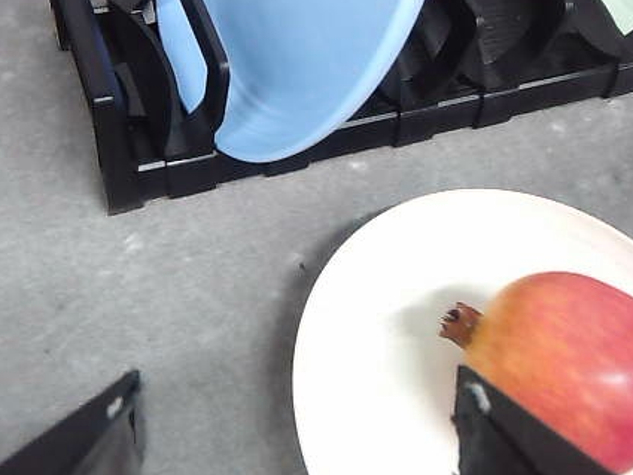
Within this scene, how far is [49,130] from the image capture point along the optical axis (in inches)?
13.32

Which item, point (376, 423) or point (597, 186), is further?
point (597, 186)

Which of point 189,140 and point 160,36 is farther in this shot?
point 160,36

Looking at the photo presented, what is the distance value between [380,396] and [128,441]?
0.649ft

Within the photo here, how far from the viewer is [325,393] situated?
0.927 feet

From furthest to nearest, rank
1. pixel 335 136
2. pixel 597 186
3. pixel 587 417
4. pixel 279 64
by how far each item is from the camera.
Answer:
1. pixel 597 186
2. pixel 335 136
3. pixel 279 64
4. pixel 587 417

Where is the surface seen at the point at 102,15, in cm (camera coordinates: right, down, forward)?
(-11.3, -11.7, 35.4)

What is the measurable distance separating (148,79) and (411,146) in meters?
0.15

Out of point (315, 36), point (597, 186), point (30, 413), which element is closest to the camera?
point (30, 413)

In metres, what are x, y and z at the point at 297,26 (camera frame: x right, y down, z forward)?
(-0.009, -0.096, 0.306)

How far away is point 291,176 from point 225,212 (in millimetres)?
41

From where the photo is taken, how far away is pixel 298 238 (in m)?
0.33

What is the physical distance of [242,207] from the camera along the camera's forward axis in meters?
0.34

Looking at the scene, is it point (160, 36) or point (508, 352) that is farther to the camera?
point (160, 36)

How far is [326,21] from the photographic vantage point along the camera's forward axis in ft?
0.94

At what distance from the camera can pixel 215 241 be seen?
0.33 meters

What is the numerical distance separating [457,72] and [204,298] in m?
0.17

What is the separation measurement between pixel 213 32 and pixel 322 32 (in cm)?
4.6

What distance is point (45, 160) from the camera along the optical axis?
32.9cm

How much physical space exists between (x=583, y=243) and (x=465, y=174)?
7.2 centimetres

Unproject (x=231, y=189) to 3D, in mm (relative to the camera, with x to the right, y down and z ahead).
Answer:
(-43, -24, 341)

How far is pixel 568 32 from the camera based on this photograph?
0.42m

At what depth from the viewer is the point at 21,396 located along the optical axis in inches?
10.73
